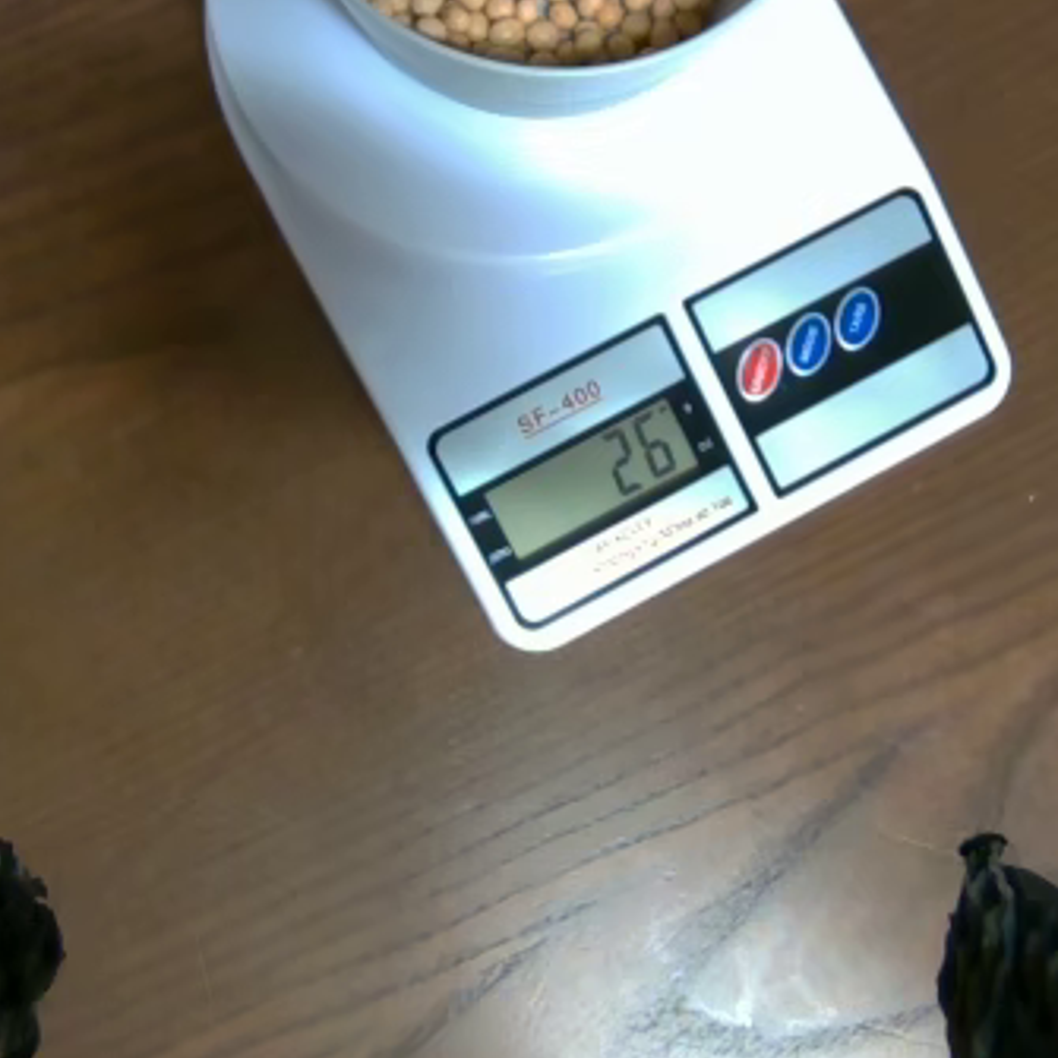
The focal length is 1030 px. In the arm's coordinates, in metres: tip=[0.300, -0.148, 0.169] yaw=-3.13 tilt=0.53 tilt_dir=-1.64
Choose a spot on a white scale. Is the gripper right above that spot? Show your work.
White scale: pixel (649, 292)
Spot straight below the gripper: (470, 734)
Gap right in the image ≈ 0.042 m
Gap up in the image ≈ 0.112 m
Image right, in the arm's axes = (cos(yaw), sin(yaw)) = (cos(-3.13), sin(-3.13)) = (-1.000, -0.012)
Image up, in the arm's axes = (-sin(yaw), cos(yaw)) = (0.012, -1.000)
Move = gap right · image right + gap up · image up = 0.042 · (-1.000, -0.012) + 0.112 · (0.012, -1.000) = (-0.041, -0.113) m
New position = tip + move = (0.300, -0.148) + (-0.041, -0.113) = (0.259, -0.261) m
Length of the move = √((-0.041)² + (-0.113)²) = 0.120 m
Lined up (within 0.02 m)? 0.120 ≥ 0.02, so no
